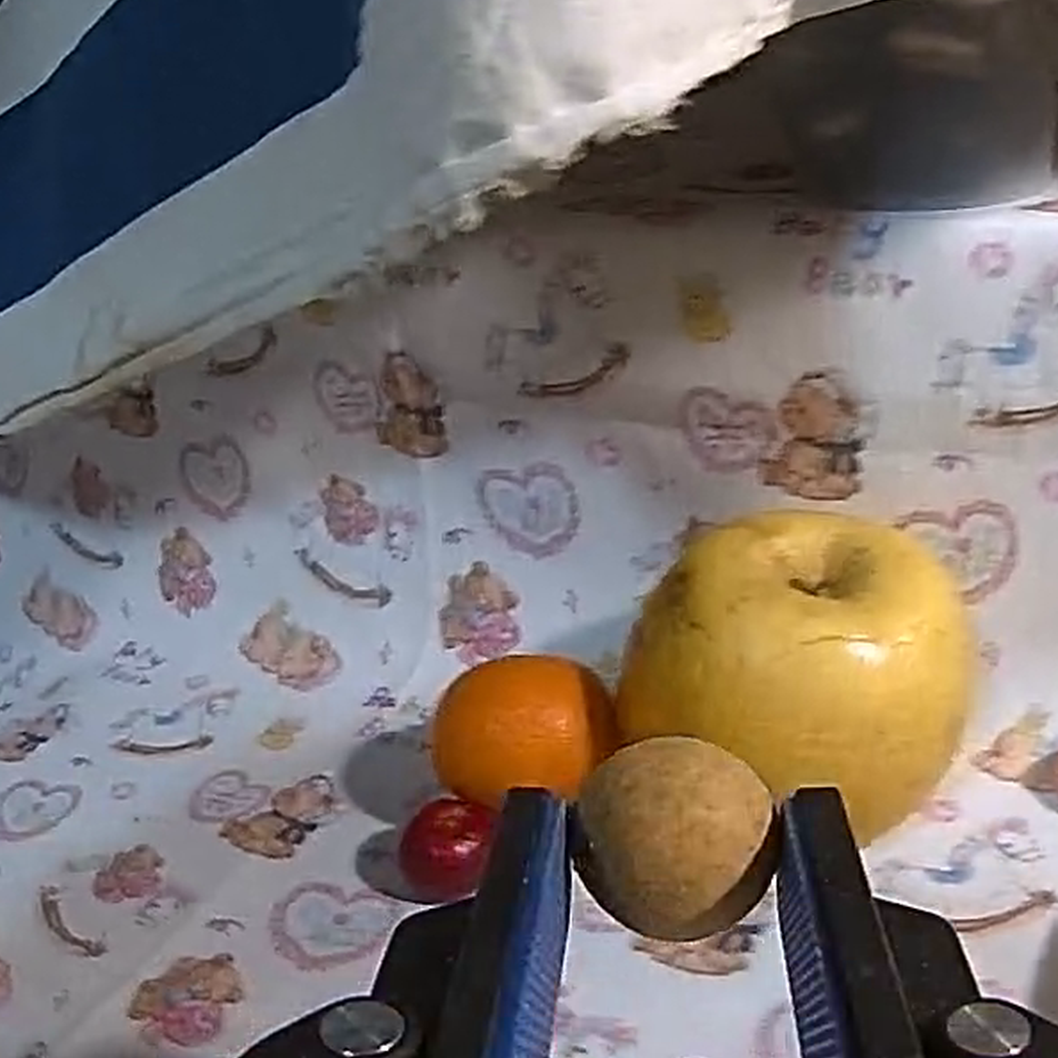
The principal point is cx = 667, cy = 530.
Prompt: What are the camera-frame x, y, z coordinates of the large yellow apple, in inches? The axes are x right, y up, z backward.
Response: (1.1, -1.1, -9.4)

